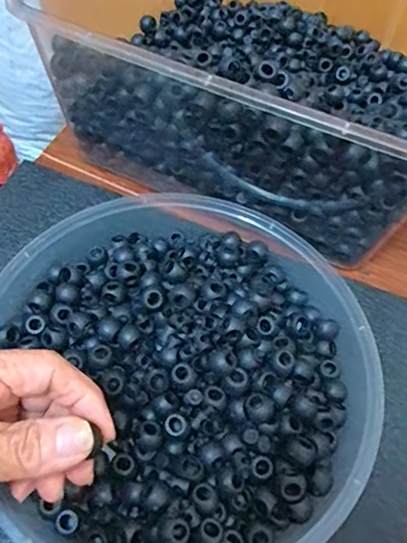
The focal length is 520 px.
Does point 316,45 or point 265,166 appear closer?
point 265,166

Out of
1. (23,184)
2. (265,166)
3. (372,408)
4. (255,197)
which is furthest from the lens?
(23,184)

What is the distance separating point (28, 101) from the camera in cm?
101.7

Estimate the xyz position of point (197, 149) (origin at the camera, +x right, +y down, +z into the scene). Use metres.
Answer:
(-0.004, -0.082, 0.348)

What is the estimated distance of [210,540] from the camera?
0.879 ft

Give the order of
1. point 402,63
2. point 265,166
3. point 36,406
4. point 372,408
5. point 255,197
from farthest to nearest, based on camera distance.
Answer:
1. point 402,63
2. point 255,197
3. point 265,166
4. point 372,408
5. point 36,406

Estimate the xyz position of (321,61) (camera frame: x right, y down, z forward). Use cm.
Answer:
(10.8, -19.2, 47.4)

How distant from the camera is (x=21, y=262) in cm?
33.2

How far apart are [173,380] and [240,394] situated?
0.038 m

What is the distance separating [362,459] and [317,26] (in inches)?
15.18

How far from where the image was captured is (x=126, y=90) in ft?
1.106

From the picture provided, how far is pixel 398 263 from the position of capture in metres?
0.400

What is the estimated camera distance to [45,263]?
13.58 inches

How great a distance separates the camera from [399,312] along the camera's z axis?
368 millimetres

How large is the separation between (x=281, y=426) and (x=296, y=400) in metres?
0.017

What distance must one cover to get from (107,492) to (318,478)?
0.113 metres

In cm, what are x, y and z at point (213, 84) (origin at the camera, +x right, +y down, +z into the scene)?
(0.5, -10.3, 28.4)

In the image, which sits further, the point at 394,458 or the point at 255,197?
the point at 255,197

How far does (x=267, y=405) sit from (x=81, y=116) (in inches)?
9.57

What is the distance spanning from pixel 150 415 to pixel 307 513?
0.098m

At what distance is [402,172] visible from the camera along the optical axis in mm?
292

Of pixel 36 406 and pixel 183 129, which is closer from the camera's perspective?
pixel 36 406

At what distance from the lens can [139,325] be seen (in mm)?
321
